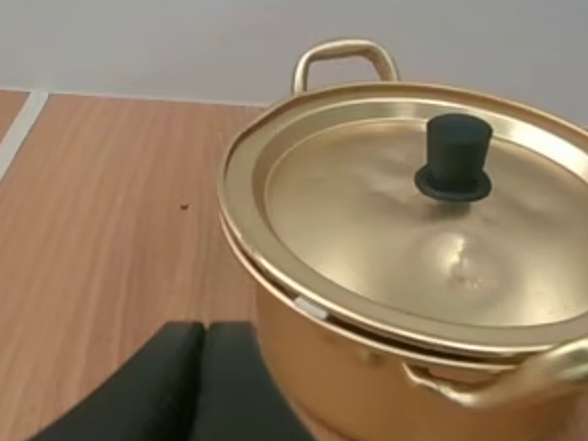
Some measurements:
Between point [471, 224] and point [563, 110], the one that comes first in depth is point [471, 224].
The picture puts point [104, 152] at a depth of 44.1cm.
From where the picture was taken, point [288, 358] is about 28.2cm away.
In this image, the depth of point [479, 378] is roughly 23.0cm.
In the depth comparison of point [128, 420] and point [114, 144], the closer one is point [128, 420].
The actual distance between point [128, 420] and point [479, 378] is close to 16.3cm.
